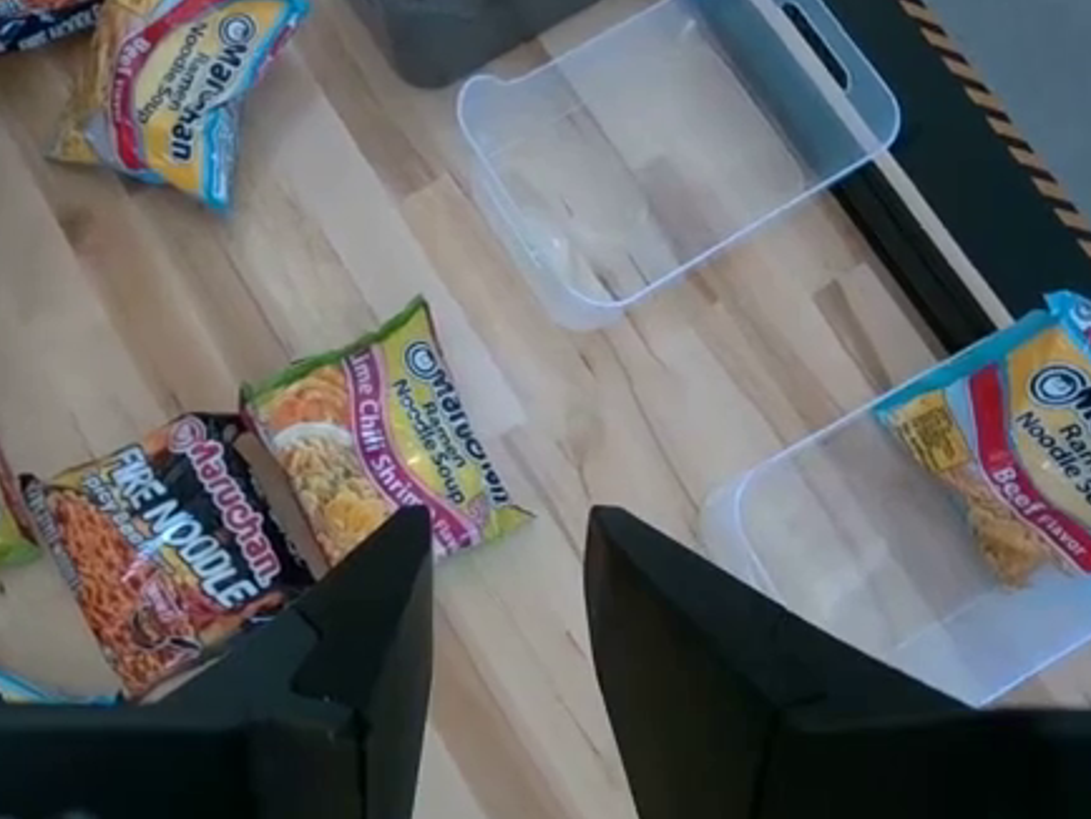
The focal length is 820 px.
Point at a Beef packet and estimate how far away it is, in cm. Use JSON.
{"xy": [164, 541], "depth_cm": 39.7}
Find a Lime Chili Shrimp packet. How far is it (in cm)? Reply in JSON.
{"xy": [1041, 423], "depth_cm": 38.1}
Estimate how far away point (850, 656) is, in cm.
6.7
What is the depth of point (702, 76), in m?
0.494
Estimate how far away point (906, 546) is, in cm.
44.7
